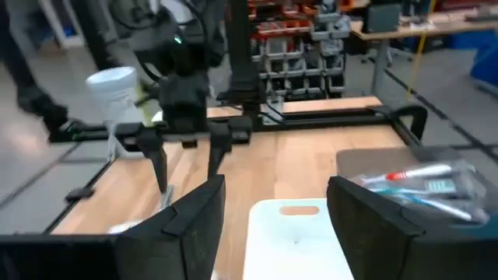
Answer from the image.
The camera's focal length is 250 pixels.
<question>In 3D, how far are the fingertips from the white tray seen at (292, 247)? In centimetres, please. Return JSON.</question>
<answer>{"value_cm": 33}</answer>
